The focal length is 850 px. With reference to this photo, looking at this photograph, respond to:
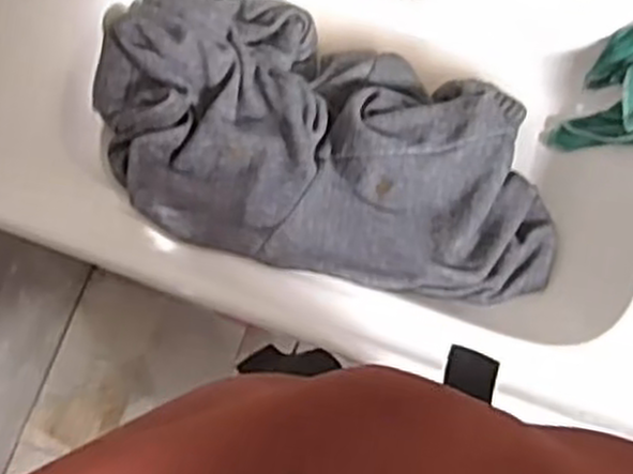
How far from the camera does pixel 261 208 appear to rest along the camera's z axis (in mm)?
730

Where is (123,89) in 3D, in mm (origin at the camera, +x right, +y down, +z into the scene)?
(-178, -137, 778)

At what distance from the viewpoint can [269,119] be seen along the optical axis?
77.0 centimetres

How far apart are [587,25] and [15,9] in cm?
52.8

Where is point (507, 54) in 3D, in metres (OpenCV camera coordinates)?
(0.189, -0.182, 0.830)

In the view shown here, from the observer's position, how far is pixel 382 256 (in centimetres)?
72.5

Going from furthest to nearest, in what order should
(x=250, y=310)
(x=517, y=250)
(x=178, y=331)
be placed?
(x=178, y=331) > (x=517, y=250) > (x=250, y=310)

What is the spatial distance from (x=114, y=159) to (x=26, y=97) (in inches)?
3.73

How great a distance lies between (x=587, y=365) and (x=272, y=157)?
315mm

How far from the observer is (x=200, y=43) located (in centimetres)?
77.1

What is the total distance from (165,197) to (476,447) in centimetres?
45.3

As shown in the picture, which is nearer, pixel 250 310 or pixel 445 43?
pixel 250 310

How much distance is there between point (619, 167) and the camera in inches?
30.33

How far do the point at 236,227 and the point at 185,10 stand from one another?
219mm

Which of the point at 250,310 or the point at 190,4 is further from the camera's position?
the point at 190,4

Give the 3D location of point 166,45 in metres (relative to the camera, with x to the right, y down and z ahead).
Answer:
(-0.137, -0.175, 0.764)

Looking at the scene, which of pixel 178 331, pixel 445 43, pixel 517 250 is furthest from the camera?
pixel 178 331

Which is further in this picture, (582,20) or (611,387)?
(582,20)

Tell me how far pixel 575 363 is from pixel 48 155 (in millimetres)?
477

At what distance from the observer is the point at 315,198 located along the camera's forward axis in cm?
73.4

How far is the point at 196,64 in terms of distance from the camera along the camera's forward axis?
0.770 m

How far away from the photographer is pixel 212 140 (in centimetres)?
75.4

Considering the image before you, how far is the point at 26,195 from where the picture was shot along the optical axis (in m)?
0.713
